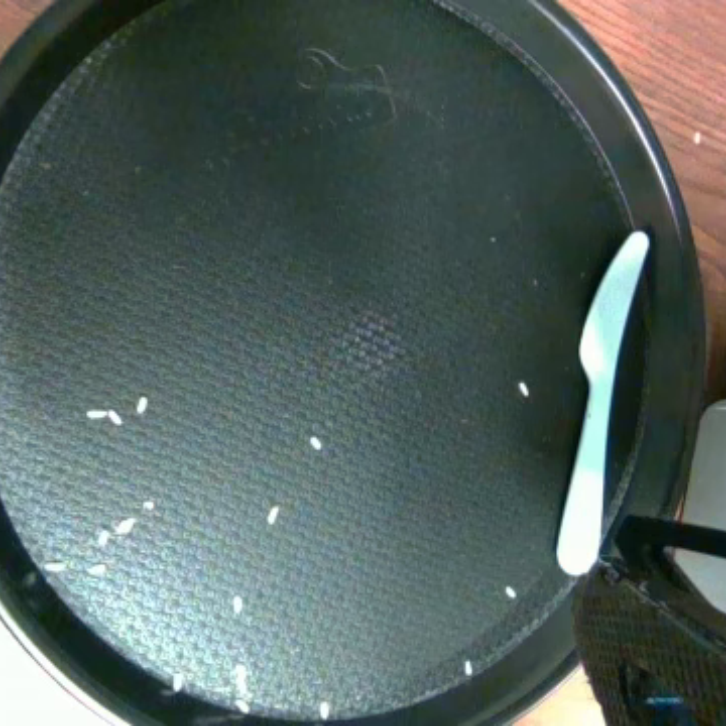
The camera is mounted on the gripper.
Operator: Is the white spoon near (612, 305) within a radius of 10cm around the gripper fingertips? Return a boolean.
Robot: false
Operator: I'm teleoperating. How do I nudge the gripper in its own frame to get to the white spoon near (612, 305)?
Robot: right by 17.4cm, down by 4.6cm, forward by 24.0cm
